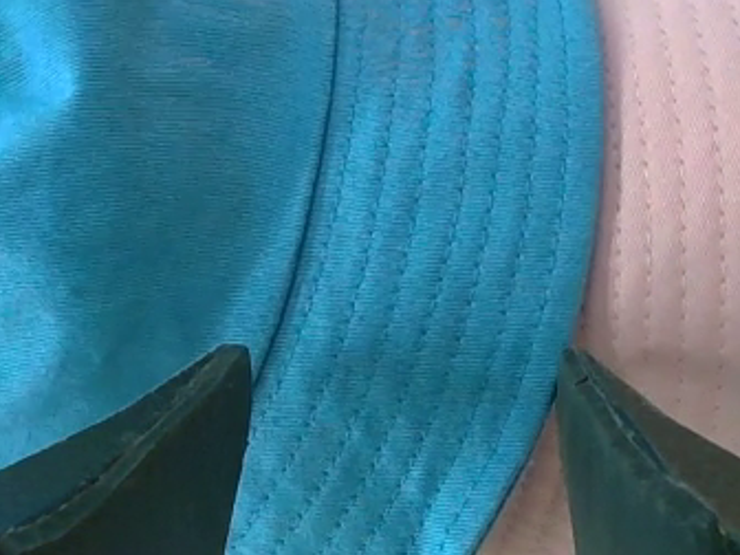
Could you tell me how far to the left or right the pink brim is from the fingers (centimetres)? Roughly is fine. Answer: About 5cm to the right.
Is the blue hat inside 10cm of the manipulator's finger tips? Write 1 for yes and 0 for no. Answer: 1
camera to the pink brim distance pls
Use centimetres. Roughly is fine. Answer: Around 15cm.
